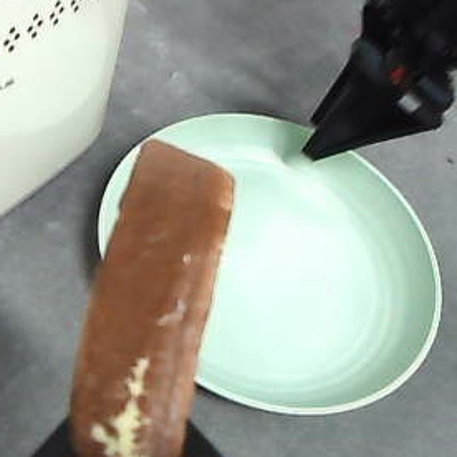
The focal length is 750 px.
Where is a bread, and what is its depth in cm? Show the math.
Position in the image: (153, 287)
Edge pixels: (80, 348), (194, 372)
Apparent span = sqrt((194 - 80)^2 + (372 - 348)^2) = 116 px
Physical span ≈ 1.5 cm
Distance = focal length * physical span / apparent span = 750 * 1.5 / 116 = 9.7 cm
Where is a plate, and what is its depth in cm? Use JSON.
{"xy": [325, 312], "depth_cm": 44.0}
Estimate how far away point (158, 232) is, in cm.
10.1
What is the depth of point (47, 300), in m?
0.417
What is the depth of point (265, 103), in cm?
53.6
